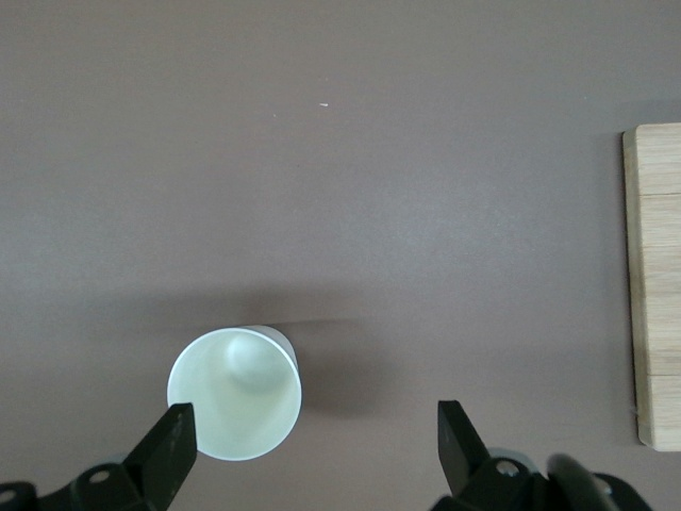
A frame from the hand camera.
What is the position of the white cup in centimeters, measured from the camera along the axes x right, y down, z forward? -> [-8.0, 8.8, 31.2]
